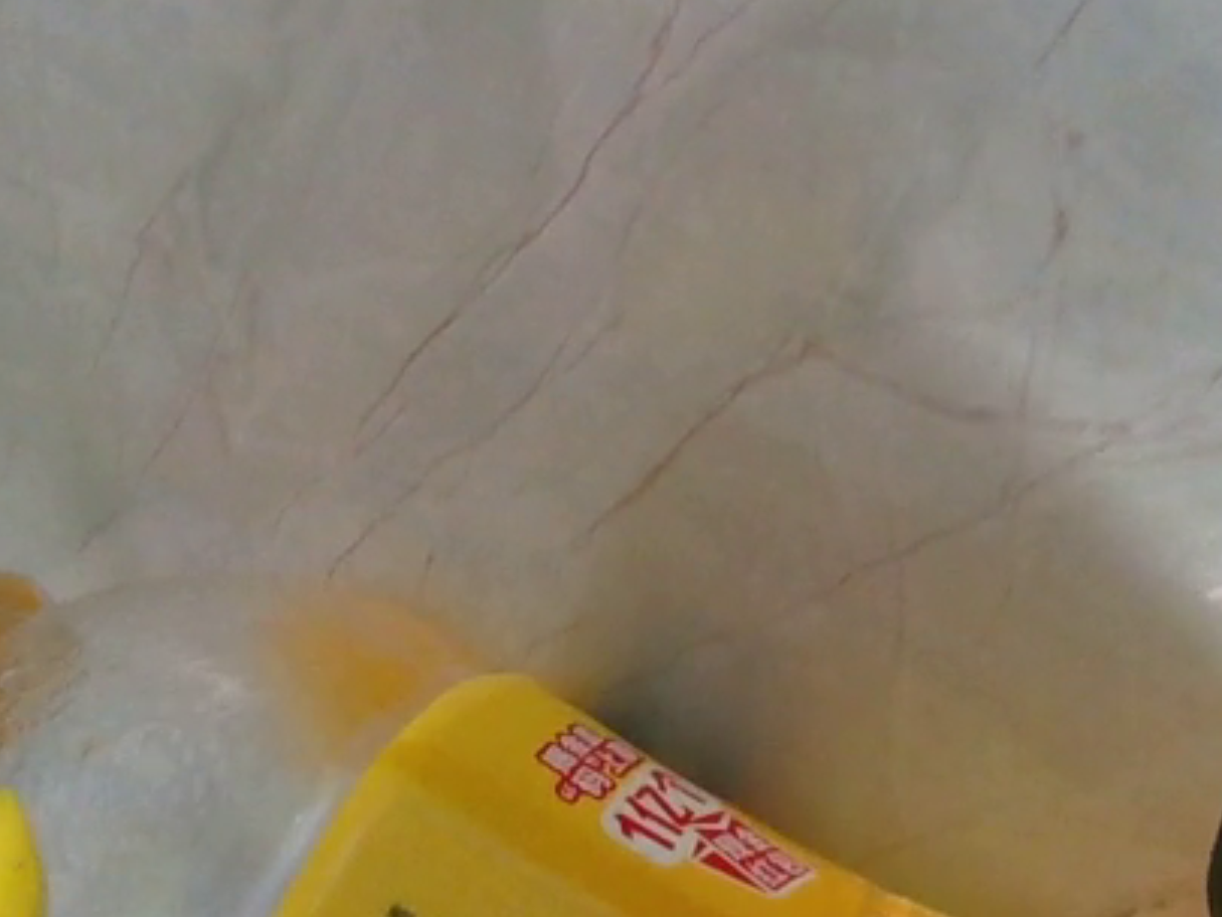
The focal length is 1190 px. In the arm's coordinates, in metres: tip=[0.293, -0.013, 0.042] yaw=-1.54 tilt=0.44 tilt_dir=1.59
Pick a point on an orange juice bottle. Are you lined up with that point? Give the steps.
Orange juice bottle: at (363, 876)
Spot straight below the gripper: (769, 606)
Offset right in the picture ~ -0.021 m
Offset up in the picture ~ -0.005 m
Picture right, in the arm's axes = (cos(yaw), sin(yaw)) = (cos(-1.54), sin(-1.54)) = (0.031, -1.000)
Picture up, in the arm's axes = (-sin(yaw), cos(yaw)) = (1.000, 0.031)
Move = offset right * picture right + offset up * picture up = -0.021 * (0.031, -1.000) + (-0.005) * (1.000, 0.031) = (-0.006, 0.021) m
New position = tip + move = (0.293, -0.013) + (-0.006, 0.021) = (0.287, 0.008) m
Length of the move = sqrt((-0.006)**2 + 0.021**2) = 0.022 m
Lined up (within 0.02 m)? 0.022 >= 0.02, so no
